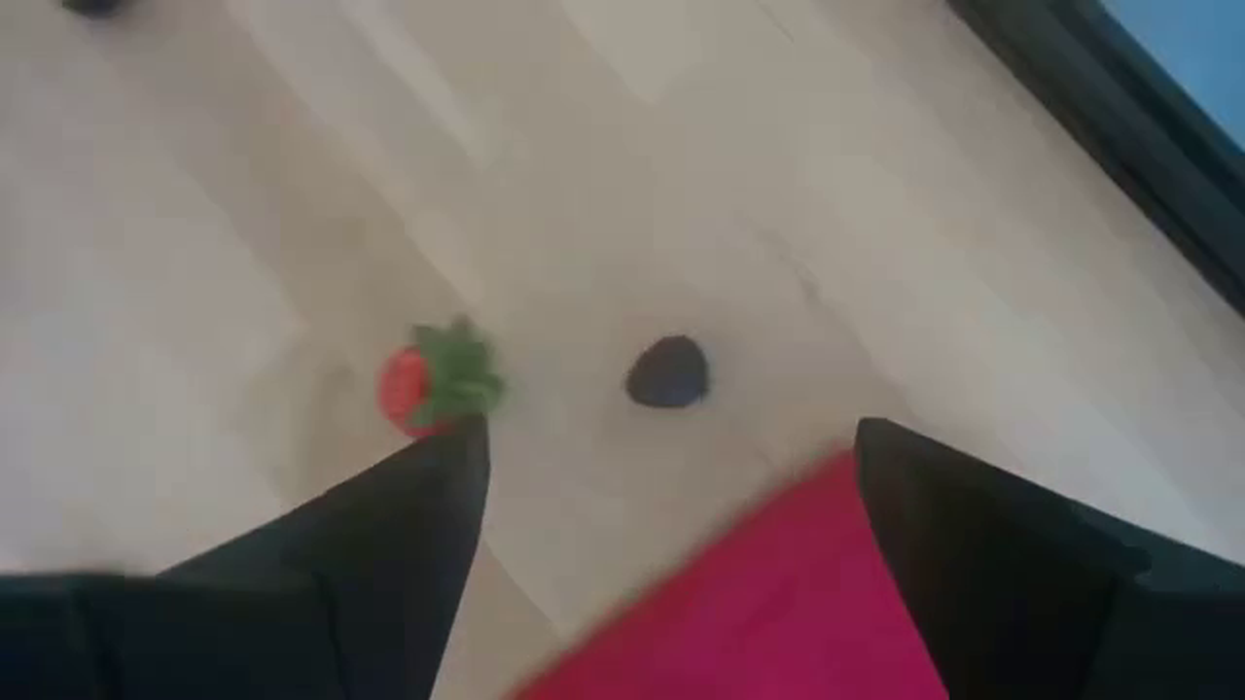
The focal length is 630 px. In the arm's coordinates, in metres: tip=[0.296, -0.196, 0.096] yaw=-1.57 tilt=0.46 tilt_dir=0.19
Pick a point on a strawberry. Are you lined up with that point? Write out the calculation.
Strawberry: pixel (428, 380)
Where the gripper would land: (680, 431)
Gap right in the picture ≈ -0.074 m
Gap up in the picture ≈ 0.016 m
Picture right, in the arm's axes = (cos(yaw), sin(yaw)) = (cos(-1.57), sin(-1.57)) = (0.001, -1.000)
Picture up, in the arm's axes = (-sin(yaw), cos(yaw)) = (1.000, 0.001)
Move = gap right × picture right + gap up × picture up = -0.074 × (0.001, -1.000) + 0.016 × (1.000, 0.001) = (0.016, 0.074) m
New position = tip + move = (0.296, -0.196) + (0.016, 0.074) = (0.312, -0.122) m
Distance to move = √(0.016² + 0.074²) = 0.076 m
Lined up (within 0.02 m)? 0.076 ≥ 0.02, so no
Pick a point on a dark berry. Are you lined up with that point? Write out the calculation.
Dark berry: pixel (668, 372)
Where the gripper would land: (680, 431)
Gap right in the picture ≈ -0.004 m
Gap up in the picture ≈ 0.019 m
Picture right, in the arm's axes = (cos(yaw), sin(yaw)) = (cos(-1.57), sin(-1.57)) = (0.001, -1.000)
Picture up, in the arm's axes = (-sin(yaw), cos(yaw)) = (1.000, 0.001)
Move = gap right × picture right + gap up × picture up = -0.004 × (0.001, -1.000) + 0.019 × (1.000, 0.001) = (0.019, 0.004) m
New position = tip + move = (0.296, -0.196) + (0.019, 0.004) = (0.315, -0.192) m
Distance to move = √(0.019² + 0.004²) = 0.019 m
Lined up (within 0.02 m)? 0.019 < 0.02, so yes
